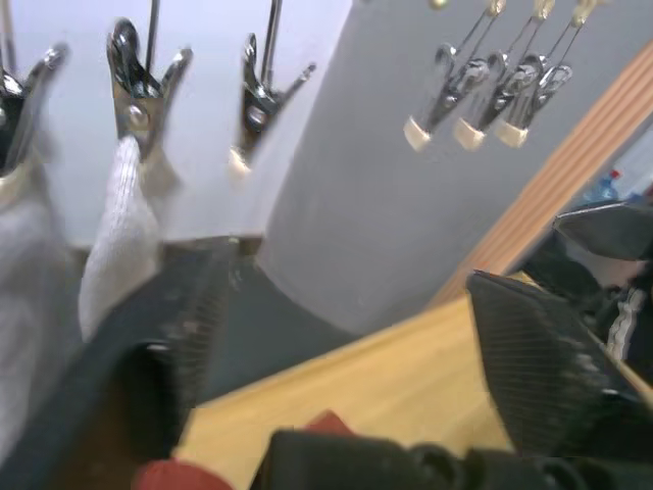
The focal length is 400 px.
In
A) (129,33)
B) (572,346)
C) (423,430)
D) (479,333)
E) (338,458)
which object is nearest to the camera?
(338,458)

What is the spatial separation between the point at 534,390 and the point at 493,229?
0.509 metres

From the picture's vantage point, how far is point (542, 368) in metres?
0.072

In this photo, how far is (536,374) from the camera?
0.073 metres

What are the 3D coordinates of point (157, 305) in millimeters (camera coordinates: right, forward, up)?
(-28, 67, -10)

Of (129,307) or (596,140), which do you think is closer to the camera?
(129,307)

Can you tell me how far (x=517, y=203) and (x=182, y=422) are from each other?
0.508 meters

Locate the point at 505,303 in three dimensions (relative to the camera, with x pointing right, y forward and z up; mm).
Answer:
(38, 86, -12)

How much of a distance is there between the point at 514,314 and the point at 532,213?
46.4 cm

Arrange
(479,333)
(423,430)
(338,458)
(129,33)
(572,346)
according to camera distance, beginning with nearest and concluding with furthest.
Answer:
1. (338,458)
2. (572,346)
3. (479,333)
4. (129,33)
5. (423,430)

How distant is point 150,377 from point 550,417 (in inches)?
2.62

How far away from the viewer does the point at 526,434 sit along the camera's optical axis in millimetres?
73

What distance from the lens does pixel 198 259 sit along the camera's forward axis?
0.084 metres

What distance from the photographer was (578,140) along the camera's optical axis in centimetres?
41.4

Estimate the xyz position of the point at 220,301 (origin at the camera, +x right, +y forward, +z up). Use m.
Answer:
(-0.022, 0.084, -0.011)

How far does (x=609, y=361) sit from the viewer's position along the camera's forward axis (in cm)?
6.5

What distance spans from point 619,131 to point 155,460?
47.6cm

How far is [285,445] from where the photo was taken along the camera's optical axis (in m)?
0.046

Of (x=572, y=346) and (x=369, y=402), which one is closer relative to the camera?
(x=572, y=346)

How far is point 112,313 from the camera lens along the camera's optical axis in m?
0.068

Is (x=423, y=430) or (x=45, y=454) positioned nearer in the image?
(x=45, y=454)

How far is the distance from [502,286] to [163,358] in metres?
0.071

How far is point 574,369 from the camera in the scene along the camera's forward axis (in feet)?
0.213
